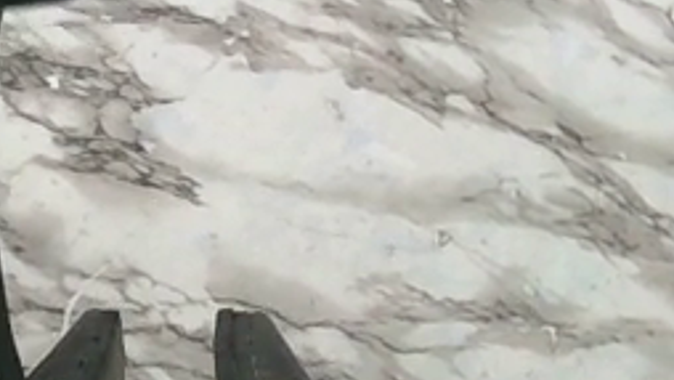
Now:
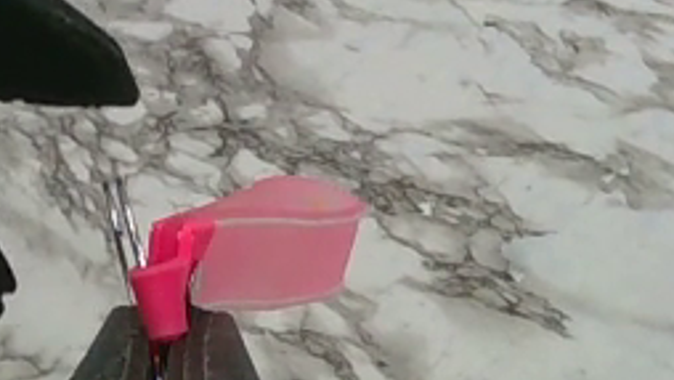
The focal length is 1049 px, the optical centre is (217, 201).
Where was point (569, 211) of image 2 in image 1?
[194, 76]
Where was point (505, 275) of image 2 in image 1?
[136, 146]
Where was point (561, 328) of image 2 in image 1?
[192, 195]
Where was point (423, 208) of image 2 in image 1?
[50, 81]
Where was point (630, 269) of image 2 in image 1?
[253, 132]
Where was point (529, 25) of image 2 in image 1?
out of view
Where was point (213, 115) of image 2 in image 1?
out of view
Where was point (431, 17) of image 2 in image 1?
out of view
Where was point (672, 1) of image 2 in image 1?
out of view
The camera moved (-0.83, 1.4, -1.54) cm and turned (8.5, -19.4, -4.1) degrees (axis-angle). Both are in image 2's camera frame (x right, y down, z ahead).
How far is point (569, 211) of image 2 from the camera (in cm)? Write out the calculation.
In image 1: (194, 76)
Lens distortion: small
With the camera's turn undone = (194, 76) rotated by (-8.5, 19.4, 4.1) degrees = (564, 243)
Disparity in y = 243 - 211 = 32 px
Pixels from centre = 243 - 201 = 42 px
Depth = (focal length * move down - pixels from centre * move ahead) / disparity = (1049 * 1.4 - 42 * (-1.54)) / 32 = (1468.6 - (-64.68)) / 32 = 1533.28 / 32 = 47.9 cm
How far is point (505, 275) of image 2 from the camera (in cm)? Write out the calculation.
In image 1: (136, 146)
Lens distortion: small
With the camera's turn undone = (136, 146) rotated by (-8.5, 19.4, 4.1) degrees = (497, 311)
Disparity in y = 311 - 275 = 36 px
Pixels from centre = 311 - 201 = 110 px
Depth = (focal length * move down - pixels from centre * move ahead) / disparity = (1049 * 1.4 - 110 * (-1.54)) / 36 = (1468.6 - (-169.4)) / 36 = 1638 / 36 = 45.5 cm
